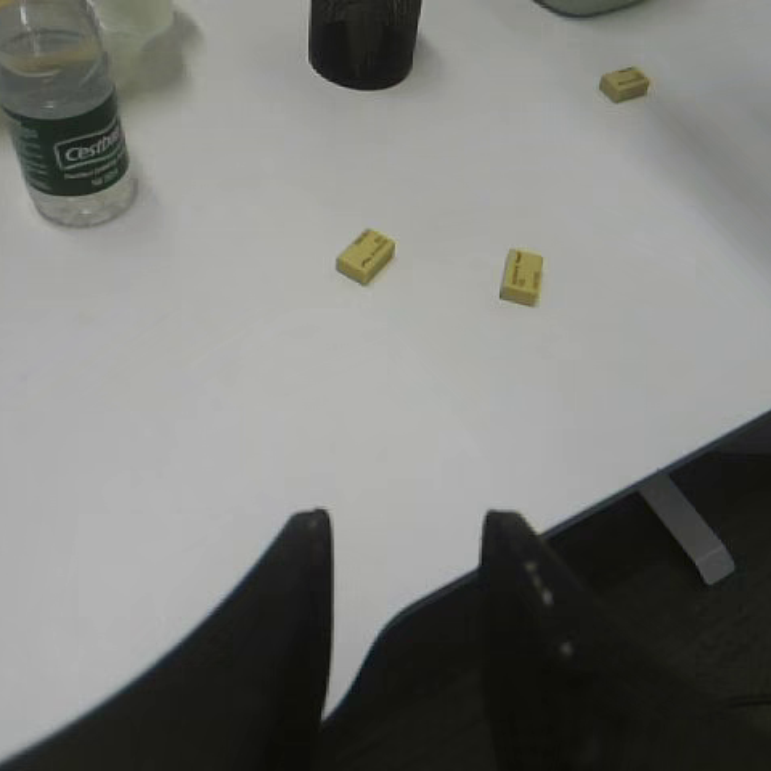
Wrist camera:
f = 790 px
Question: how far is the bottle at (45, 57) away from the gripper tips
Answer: 355 mm

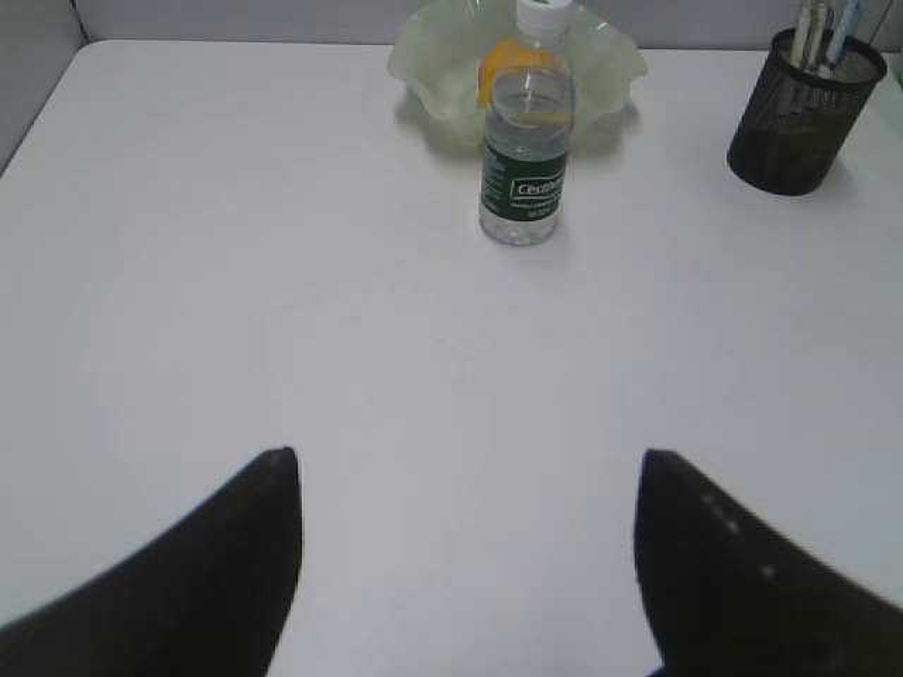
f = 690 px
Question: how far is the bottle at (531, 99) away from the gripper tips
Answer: 356 mm

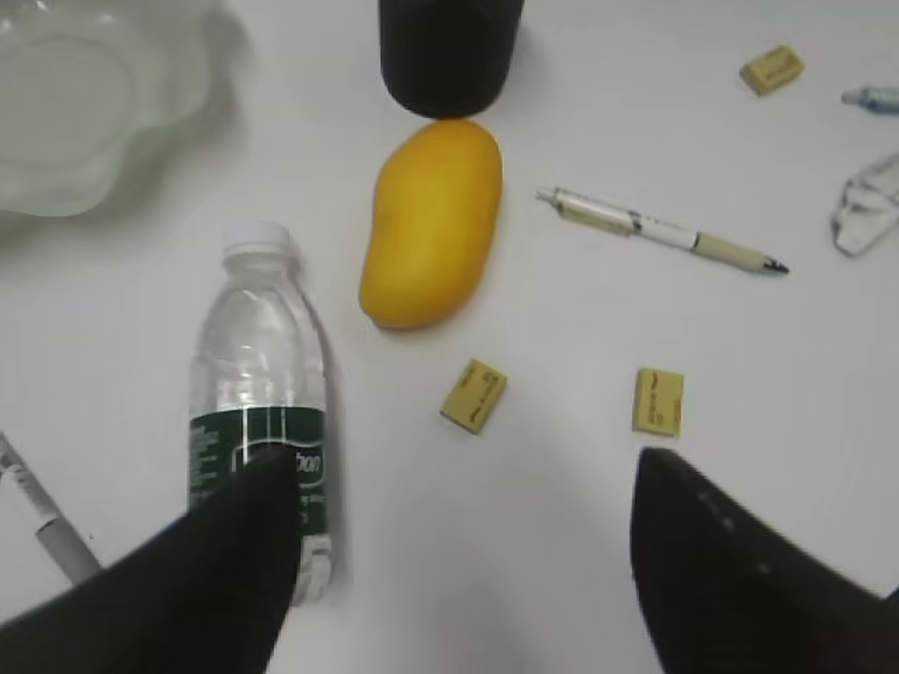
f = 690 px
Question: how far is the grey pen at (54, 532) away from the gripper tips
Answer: 269 mm

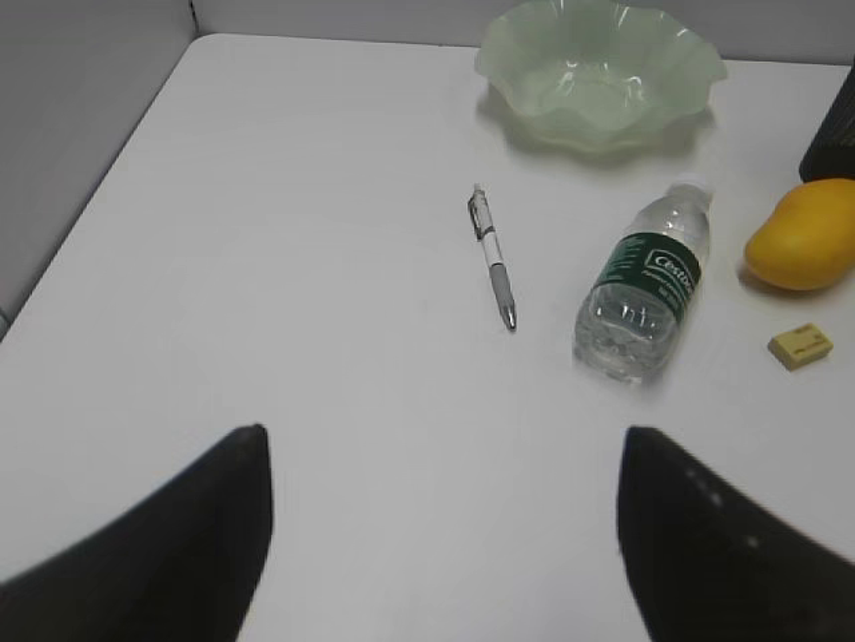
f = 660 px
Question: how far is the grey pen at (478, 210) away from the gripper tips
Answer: 407 mm

